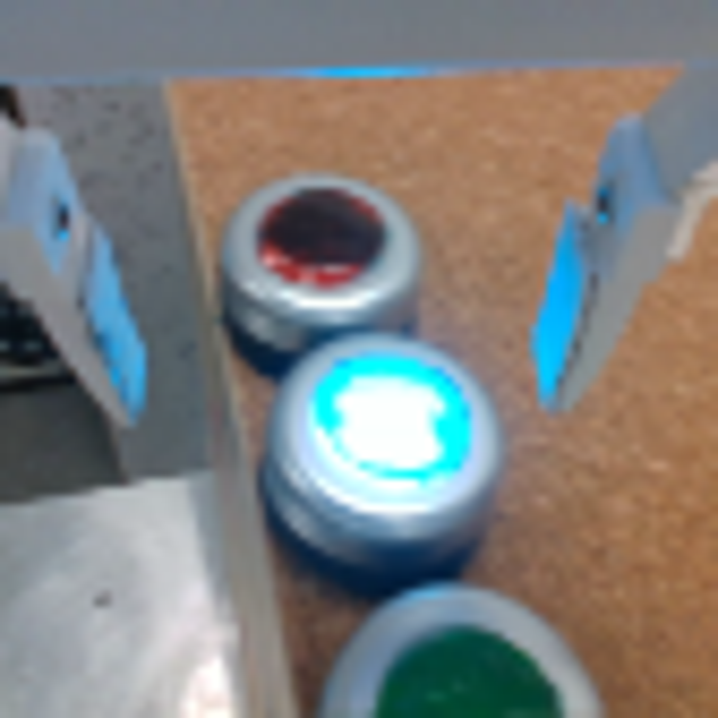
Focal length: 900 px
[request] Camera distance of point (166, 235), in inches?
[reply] 48.8 in.
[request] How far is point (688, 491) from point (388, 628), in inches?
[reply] 4.9 in.
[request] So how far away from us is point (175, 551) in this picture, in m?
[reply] 0.731 m.
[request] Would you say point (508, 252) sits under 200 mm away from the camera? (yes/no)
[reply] No.
